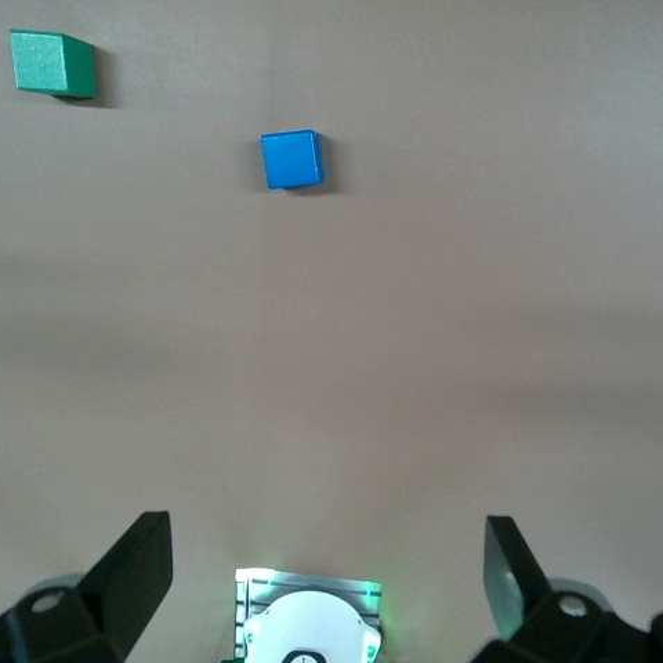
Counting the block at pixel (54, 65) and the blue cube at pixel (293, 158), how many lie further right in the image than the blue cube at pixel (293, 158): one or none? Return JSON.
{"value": "none"}
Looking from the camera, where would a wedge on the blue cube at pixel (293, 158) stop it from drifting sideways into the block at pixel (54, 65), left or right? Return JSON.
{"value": "left"}
